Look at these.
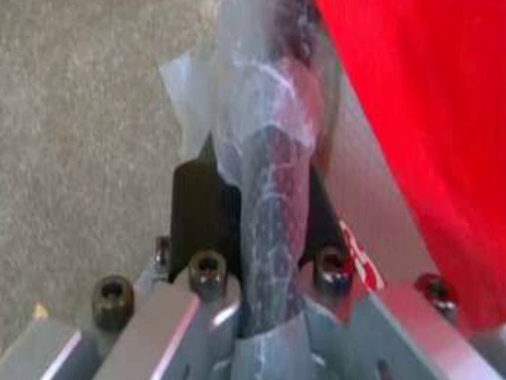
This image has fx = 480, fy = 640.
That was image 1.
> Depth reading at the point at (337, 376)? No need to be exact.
~11 centimeters
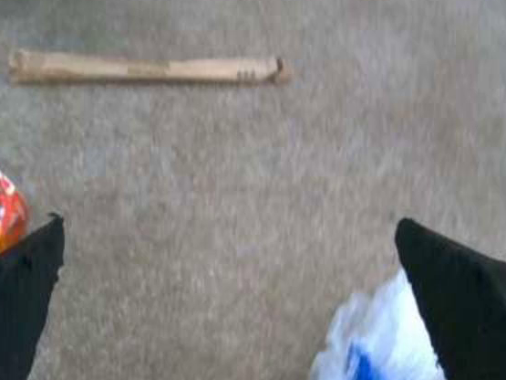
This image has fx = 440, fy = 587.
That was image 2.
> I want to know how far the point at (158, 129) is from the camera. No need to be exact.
~40 centimeters
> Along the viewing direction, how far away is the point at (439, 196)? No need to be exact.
~45 centimeters
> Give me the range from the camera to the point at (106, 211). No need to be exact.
~34 centimeters
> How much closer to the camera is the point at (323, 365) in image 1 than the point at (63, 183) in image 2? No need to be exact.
24 centimeters
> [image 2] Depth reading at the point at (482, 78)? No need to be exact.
~57 centimeters
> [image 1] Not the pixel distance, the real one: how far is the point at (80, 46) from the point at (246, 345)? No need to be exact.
~45 centimeters
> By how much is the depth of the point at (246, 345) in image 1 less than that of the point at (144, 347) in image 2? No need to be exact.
20 centimeters
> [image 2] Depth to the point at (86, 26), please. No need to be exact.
~46 centimeters
